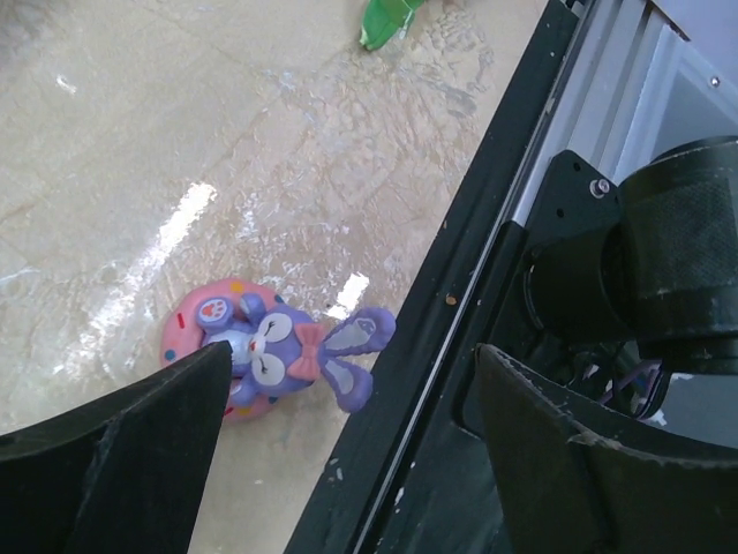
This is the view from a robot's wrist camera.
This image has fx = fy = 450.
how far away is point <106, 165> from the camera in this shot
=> It's about 206 millimeters away.
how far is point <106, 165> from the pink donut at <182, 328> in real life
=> Around 87 millimeters.
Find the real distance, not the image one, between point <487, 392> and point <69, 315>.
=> approx 174 millimeters
